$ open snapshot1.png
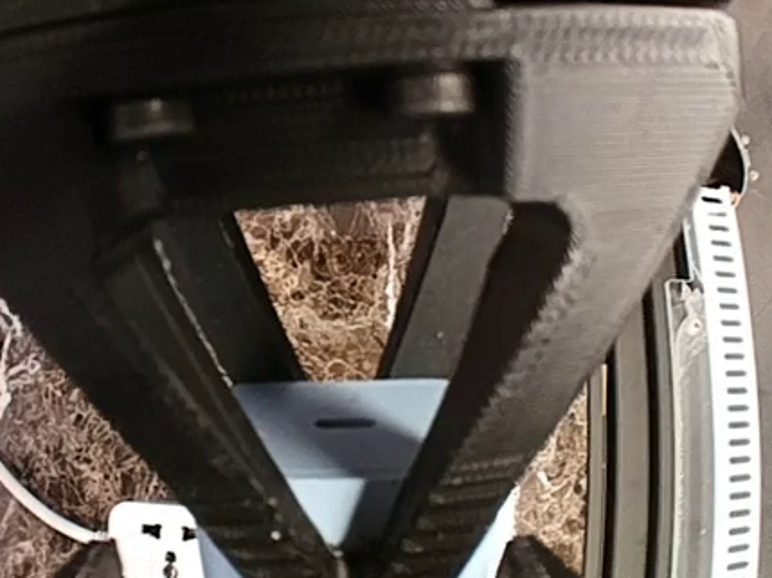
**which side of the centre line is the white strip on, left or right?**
right

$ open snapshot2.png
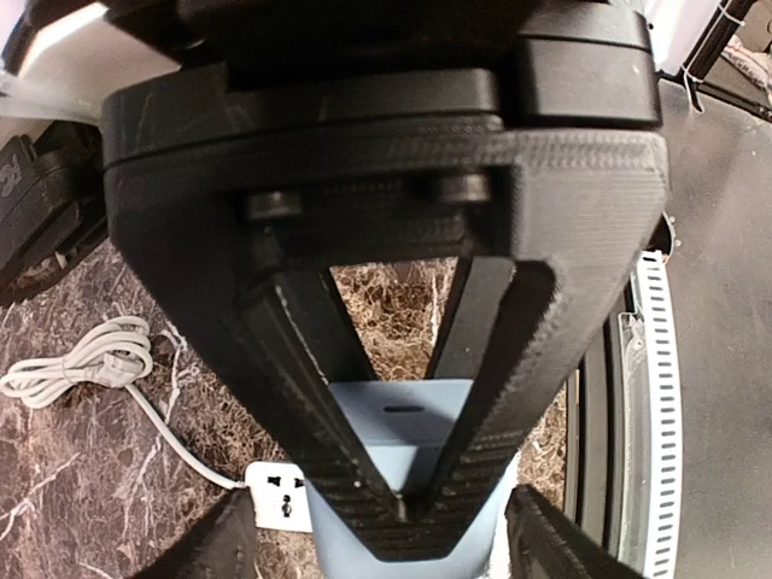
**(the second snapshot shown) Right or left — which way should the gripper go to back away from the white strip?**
left

